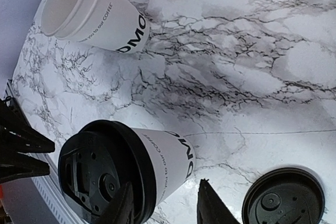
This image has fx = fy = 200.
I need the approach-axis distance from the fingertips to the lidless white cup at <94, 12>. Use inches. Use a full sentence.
Measured along the approach axis, the fingertips are short of the lidless white cup at <94, 12> by 5.2 in.
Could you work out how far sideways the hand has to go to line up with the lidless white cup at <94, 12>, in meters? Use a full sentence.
Laterally, the lidless white cup at <94, 12> lies away from the gripper tips by 0.067 m to the left.
